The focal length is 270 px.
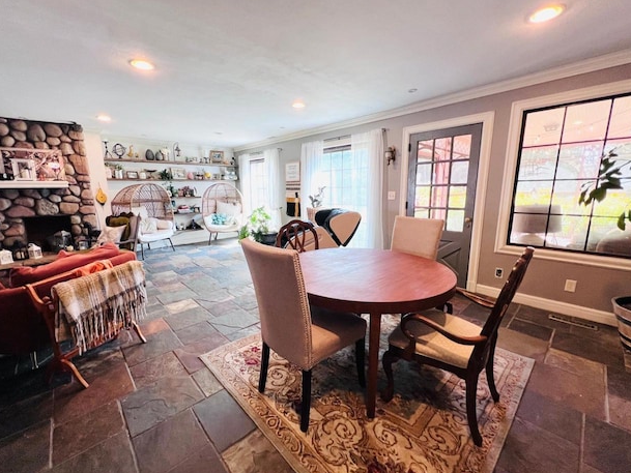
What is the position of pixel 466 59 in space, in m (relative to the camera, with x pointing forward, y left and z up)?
(2.24, -1.22, 1.44)

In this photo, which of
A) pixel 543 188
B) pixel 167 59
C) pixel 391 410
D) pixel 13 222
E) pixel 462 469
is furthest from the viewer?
pixel 13 222

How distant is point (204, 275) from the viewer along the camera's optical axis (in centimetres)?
390

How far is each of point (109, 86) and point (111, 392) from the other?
2.76 m

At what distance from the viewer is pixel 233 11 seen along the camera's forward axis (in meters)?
1.59

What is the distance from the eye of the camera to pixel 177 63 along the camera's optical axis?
86.7 inches

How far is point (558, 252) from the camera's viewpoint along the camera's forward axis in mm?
2695

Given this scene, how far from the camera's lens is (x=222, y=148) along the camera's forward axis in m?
6.71

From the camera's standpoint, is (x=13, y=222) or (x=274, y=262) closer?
(x=274, y=262)

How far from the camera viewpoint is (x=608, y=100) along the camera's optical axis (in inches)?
93.3

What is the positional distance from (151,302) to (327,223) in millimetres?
2255

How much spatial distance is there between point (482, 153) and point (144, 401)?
145 inches

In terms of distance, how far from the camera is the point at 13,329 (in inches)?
64.2

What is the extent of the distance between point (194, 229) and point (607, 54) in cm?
666

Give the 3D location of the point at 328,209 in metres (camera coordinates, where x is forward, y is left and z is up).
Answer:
(3.81, -0.18, 0.38)

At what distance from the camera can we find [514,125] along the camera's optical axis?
2765mm

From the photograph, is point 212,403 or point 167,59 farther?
point 167,59

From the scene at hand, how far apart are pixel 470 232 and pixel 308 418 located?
276 centimetres

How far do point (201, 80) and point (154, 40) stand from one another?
713 mm

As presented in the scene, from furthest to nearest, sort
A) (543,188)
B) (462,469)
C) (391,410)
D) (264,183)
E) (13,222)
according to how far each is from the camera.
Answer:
1. (264,183)
2. (13,222)
3. (543,188)
4. (391,410)
5. (462,469)

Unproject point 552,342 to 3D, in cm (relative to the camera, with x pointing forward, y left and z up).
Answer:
(223, -193, -86)

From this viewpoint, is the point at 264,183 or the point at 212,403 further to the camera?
the point at 264,183

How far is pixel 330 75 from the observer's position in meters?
2.52
